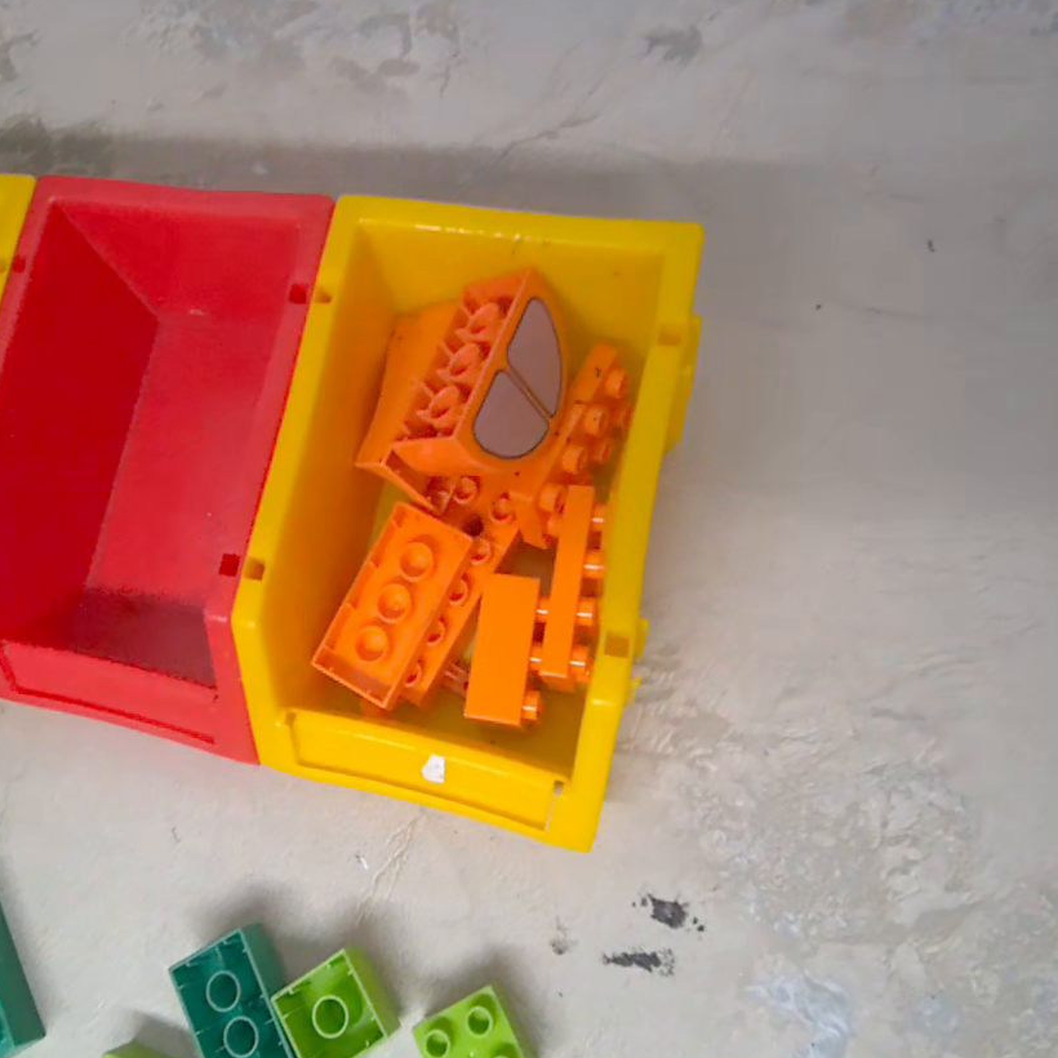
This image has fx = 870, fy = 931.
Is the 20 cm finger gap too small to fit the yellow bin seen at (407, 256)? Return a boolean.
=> false
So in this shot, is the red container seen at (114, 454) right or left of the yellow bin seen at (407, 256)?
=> left
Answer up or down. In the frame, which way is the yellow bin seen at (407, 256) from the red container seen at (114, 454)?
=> up
